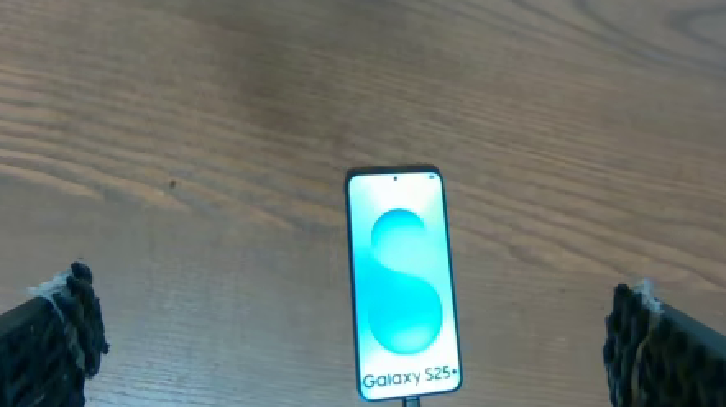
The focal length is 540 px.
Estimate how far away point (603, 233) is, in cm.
43.6
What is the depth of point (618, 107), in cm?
46.9
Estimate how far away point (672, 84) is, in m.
0.488
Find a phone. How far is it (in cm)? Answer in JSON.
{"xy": [404, 304], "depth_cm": 38.1}
